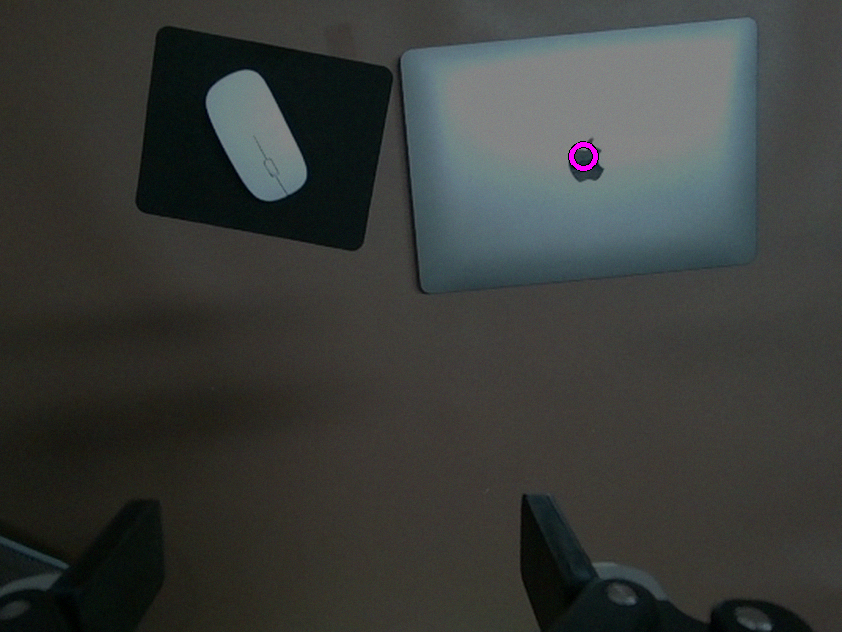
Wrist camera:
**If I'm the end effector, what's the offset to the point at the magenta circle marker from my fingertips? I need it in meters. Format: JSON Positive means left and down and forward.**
{"left_m": -0.184, "down_m": -0.137, "forward_m": 0.378}

